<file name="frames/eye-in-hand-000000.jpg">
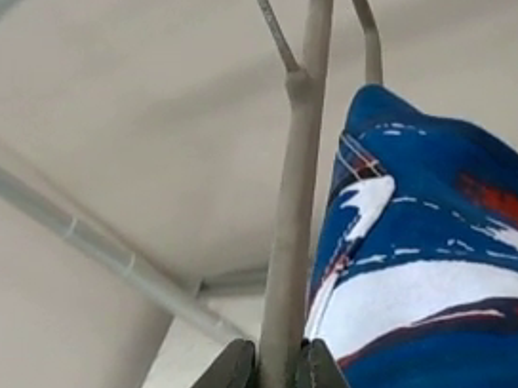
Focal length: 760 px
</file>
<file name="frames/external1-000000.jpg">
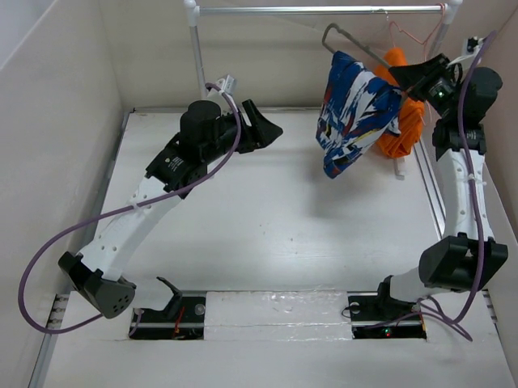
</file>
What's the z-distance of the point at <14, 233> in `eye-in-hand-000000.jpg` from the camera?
97.3 cm.
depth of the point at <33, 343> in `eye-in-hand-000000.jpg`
98.3 cm.
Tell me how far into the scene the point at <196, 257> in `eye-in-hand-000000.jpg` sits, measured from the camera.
103.7 cm.
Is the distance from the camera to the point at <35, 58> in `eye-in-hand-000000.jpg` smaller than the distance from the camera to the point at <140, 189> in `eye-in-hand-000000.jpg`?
Yes.
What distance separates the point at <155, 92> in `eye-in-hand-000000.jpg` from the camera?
75.2 cm.
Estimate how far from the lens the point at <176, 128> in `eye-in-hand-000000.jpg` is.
79.4 cm.
